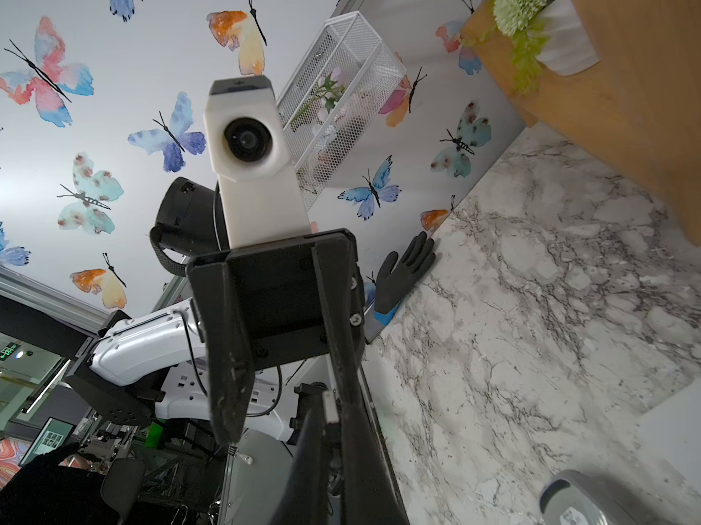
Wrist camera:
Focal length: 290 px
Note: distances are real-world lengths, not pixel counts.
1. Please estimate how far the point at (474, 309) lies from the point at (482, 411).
~13.9 cm.
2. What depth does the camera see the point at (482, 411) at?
~39.8 cm.
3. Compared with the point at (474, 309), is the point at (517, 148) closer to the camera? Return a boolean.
False
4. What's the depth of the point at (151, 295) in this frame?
~62.5 cm.
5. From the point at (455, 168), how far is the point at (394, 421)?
~50.2 cm.
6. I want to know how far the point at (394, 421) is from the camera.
~49.4 cm.
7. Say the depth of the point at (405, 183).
~66.3 cm.
